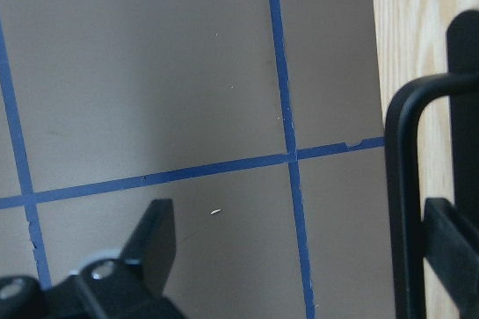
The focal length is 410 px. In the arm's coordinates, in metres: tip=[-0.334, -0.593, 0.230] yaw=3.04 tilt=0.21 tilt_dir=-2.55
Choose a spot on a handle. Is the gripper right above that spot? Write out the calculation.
Handle: pixel (400, 192)
Spot straight below the gripper: (246, 135)
Error right in the picture ≈ 0.028 m
Error up in the picture ≈ 0.014 m, ignoring height (the point only appears below the landing spot because of the viewpoint)
Picture right, in the arm's axes = (cos(yaw), sin(yaw)) = (cos(3.04), sin(3.04)) = (-0.995, 0.101)
Picture up, in the arm's axes = (-sin(yaw), cos(yaw)) = (-0.101, -0.995)
Move = error right · picture right + error up · picture up = 0.028 · (-0.995, 0.101) + 0.014 · (-0.101, -0.995) = (-0.029, -0.011) m
New position = tip + move = (-0.334, -0.593) + (-0.029, -0.011) = (-0.363, -0.604) m
Length of the move = √((-0.029)² + (-0.011)²) = 0.031 m
Lined up (within 0.02 m)? 0.031 ≥ 0.02, so no
